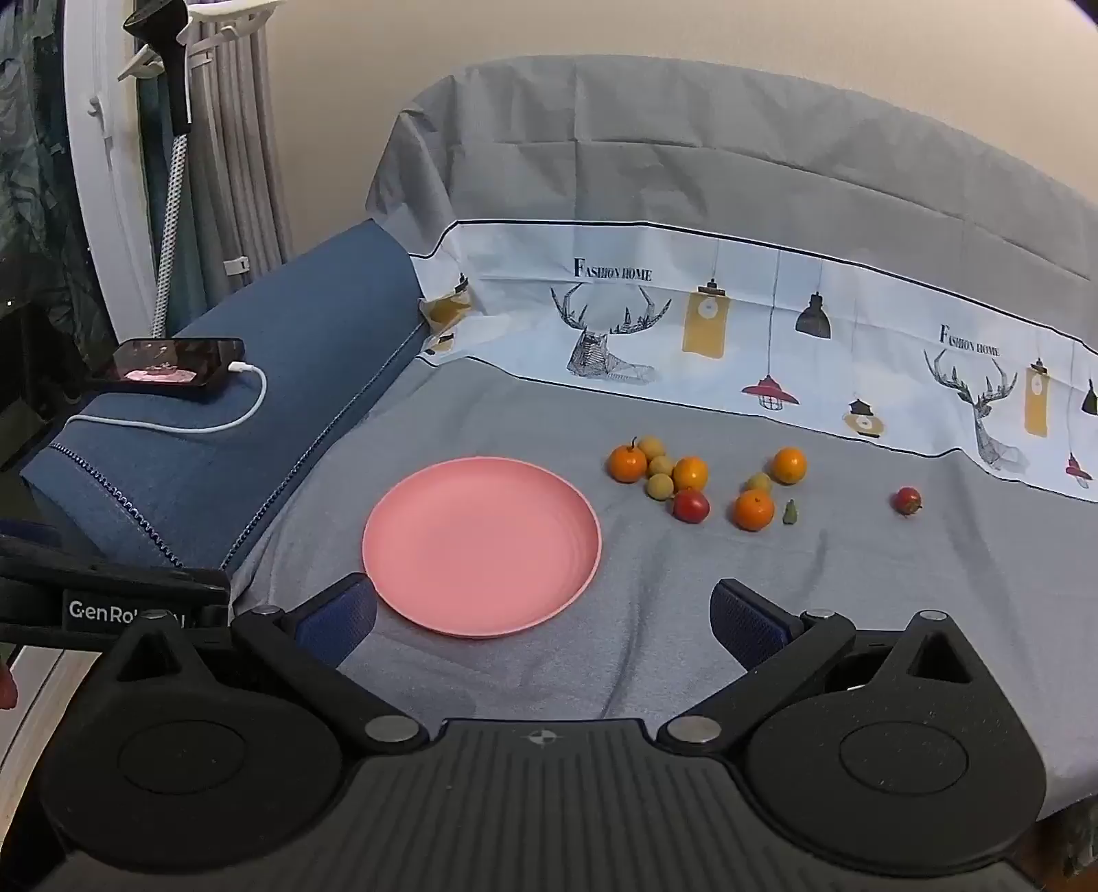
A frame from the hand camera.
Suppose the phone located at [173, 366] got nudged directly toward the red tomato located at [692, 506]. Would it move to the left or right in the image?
right

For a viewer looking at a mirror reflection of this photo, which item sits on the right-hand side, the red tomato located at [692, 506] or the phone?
the phone

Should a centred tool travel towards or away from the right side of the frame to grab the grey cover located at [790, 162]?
towards

